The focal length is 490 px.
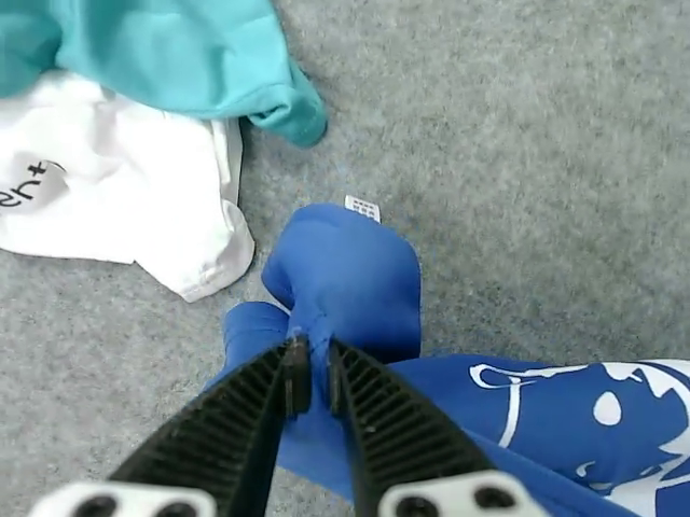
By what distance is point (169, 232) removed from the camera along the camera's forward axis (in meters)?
0.23

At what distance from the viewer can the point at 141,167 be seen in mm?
233

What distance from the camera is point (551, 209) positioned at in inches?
10.04

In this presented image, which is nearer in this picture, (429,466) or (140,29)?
(429,466)

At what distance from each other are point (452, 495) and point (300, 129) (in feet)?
0.62

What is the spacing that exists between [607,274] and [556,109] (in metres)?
0.09

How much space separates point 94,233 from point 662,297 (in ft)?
0.96

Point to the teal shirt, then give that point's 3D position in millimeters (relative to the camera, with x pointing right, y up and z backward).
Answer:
(162, 50), at (-77, 91, -221)

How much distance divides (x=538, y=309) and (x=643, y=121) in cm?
11.1

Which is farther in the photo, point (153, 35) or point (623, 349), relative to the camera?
point (623, 349)

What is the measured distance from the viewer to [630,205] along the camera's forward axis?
25.5 cm

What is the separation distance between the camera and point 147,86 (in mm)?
221

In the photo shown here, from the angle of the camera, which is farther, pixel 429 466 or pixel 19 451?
pixel 19 451

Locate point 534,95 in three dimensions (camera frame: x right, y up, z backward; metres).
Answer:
(0.102, 0.081, -0.253)

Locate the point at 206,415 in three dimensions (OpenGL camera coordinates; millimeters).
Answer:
(-24, -31, -94)

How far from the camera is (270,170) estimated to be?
0.25m

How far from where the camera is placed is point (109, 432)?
0.846 ft

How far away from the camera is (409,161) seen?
253mm
